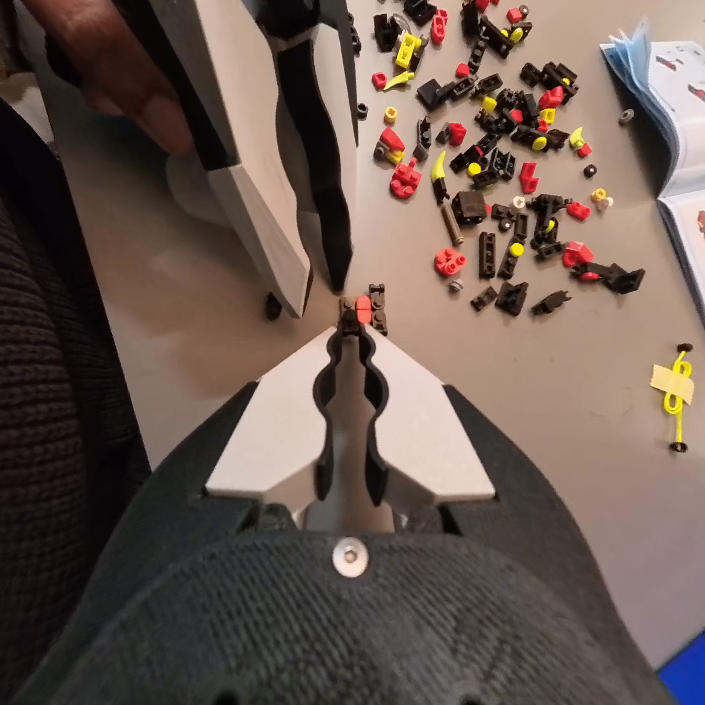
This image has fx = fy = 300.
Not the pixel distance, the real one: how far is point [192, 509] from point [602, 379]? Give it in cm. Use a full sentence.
Point [192, 509] and point [602, 379] are 23 cm apart.
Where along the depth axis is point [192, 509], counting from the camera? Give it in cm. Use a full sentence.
Point [192, 509] is at a depth of 6 cm.
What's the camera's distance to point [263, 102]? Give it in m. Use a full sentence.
The z-distance from the camera to point [263, 102] is 0.09 m.
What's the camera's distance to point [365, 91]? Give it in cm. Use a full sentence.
Point [365, 91] is at a depth of 18 cm.
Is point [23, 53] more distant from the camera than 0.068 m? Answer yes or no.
yes
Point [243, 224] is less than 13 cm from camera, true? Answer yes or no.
yes
